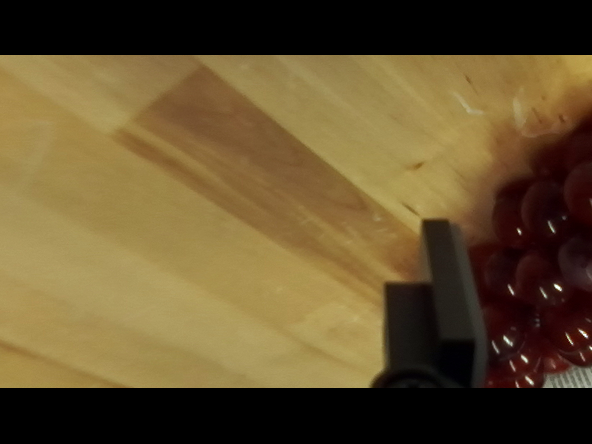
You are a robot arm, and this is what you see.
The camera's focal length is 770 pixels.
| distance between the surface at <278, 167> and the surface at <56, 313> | 0.103 m |
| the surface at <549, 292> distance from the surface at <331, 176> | 0.074 m |
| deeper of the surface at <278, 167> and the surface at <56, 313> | the surface at <56, 313> |
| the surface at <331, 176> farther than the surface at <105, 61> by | 0.036 m |
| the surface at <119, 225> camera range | 0.237 m |
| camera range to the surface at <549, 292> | 0.220 m |
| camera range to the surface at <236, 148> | 0.216 m |
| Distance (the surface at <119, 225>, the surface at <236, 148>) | 0.047 m |
